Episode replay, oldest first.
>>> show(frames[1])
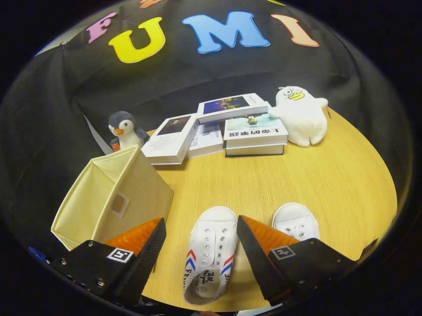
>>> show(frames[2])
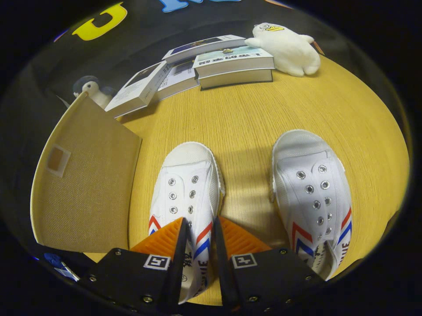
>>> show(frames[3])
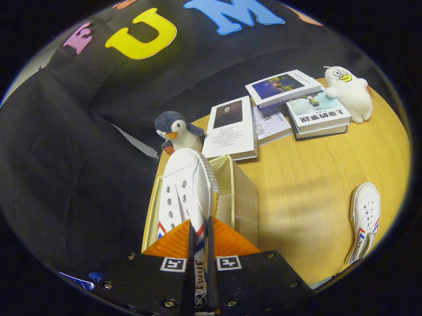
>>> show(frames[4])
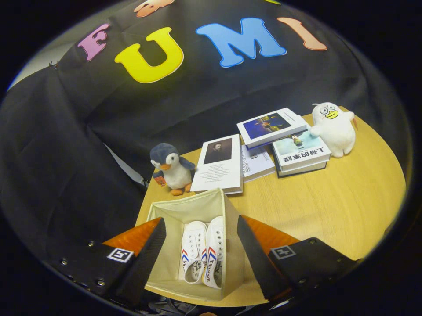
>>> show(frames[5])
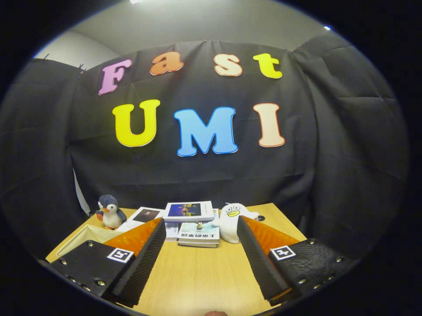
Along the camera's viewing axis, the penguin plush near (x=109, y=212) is 0.521 m out.
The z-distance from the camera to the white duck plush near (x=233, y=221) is 0.537 m.
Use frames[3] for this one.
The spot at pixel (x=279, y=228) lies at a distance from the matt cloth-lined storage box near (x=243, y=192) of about 0.166 m.
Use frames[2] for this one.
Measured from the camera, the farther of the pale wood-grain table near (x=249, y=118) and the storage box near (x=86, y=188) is the pale wood-grain table.
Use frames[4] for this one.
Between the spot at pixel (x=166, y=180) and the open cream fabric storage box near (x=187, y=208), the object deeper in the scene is the spot at pixel (x=166, y=180).
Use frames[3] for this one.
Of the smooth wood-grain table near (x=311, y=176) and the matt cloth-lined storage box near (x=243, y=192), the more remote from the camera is the smooth wood-grain table.
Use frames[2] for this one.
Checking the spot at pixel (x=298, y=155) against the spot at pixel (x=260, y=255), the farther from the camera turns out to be the spot at pixel (x=298, y=155).
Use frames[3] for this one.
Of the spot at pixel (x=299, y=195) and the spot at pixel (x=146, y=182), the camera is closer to the spot at pixel (x=299, y=195).
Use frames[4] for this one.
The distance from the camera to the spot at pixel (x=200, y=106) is 0.714 m.
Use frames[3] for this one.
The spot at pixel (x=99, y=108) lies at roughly 0.731 m from the camera.
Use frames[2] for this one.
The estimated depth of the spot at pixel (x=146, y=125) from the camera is 0.320 m.
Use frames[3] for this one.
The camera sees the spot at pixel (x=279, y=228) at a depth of 0.280 m.
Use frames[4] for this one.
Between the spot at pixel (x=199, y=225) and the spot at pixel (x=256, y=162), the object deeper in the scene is the spot at pixel (x=256, y=162).
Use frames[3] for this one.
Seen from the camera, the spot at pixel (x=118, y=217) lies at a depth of 0.739 m.
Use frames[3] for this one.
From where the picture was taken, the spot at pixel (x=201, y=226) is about 0.120 m away.
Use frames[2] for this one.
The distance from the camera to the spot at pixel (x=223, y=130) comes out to 0.232 m.
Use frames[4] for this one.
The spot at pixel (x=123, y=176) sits 0.955 m from the camera.
